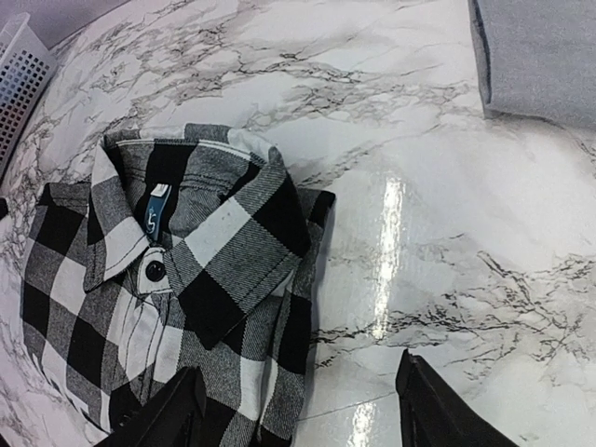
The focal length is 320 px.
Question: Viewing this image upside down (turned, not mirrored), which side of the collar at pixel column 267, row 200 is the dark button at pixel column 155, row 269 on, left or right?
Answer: right

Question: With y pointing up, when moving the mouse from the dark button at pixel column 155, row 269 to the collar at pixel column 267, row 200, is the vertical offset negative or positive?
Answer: positive

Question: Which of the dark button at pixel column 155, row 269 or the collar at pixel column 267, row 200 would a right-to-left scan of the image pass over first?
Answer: the collar

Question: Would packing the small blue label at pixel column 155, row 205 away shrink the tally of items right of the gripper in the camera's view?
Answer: no

